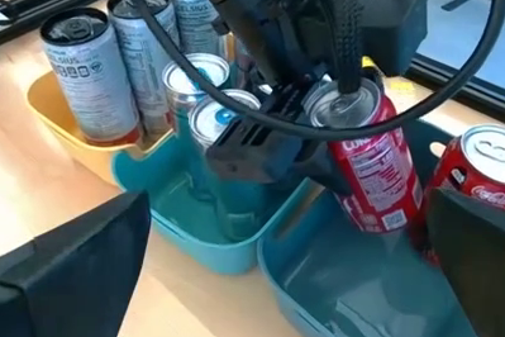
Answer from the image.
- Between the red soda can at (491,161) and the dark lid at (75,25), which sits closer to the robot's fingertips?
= red soda can
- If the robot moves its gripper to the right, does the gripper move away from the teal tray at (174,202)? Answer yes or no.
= yes
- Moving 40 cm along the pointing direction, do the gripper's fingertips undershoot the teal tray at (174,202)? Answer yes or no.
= no
